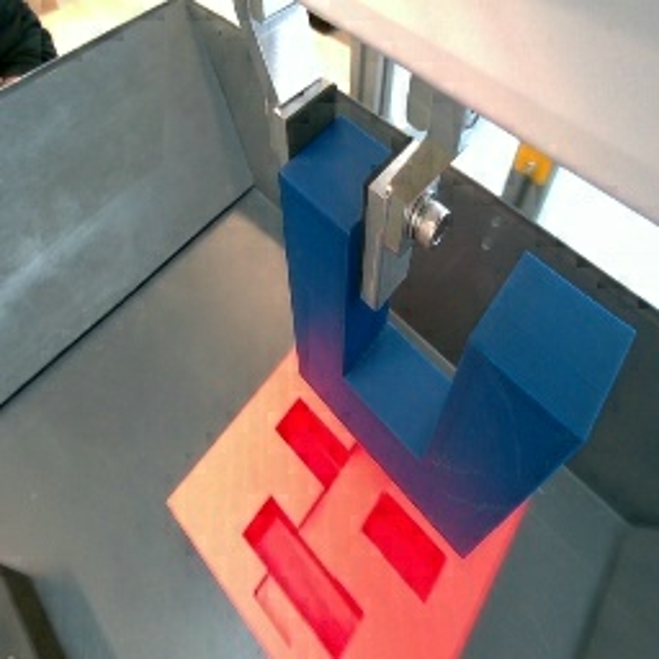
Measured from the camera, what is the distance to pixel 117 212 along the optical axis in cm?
49.2

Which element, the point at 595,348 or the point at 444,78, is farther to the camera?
the point at 595,348

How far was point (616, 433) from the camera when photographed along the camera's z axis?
0.354 m

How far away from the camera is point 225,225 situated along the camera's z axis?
0.554 meters

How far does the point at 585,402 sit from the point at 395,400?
0.279 feet

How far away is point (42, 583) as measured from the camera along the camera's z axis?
0.360 m

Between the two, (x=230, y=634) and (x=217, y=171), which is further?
(x=217, y=171)

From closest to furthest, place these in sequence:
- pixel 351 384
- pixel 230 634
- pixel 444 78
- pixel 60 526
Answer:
pixel 444 78
pixel 351 384
pixel 230 634
pixel 60 526

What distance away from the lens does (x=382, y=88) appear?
0.525 m

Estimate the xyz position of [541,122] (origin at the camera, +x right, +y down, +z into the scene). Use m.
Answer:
(0.035, -0.025, 0.064)

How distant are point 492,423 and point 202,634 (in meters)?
0.326

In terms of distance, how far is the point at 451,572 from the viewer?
31.3cm

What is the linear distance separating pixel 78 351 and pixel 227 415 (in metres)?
0.194

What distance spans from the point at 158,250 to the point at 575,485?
20.32 inches

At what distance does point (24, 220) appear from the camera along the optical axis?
44.5 centimetres

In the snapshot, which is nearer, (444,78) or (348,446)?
(444,78)

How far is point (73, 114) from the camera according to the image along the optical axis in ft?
1.539

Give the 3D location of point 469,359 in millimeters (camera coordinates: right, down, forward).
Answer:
(40, 6, 108)

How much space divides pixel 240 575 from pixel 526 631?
24.6cm

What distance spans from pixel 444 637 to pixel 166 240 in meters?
0.451

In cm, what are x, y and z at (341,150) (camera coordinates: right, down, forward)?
(0.6, -4.5, 13.6)

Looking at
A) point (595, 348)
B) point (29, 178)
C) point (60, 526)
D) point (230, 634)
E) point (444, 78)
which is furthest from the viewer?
point (29, 178)

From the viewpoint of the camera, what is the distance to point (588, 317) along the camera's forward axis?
104mm
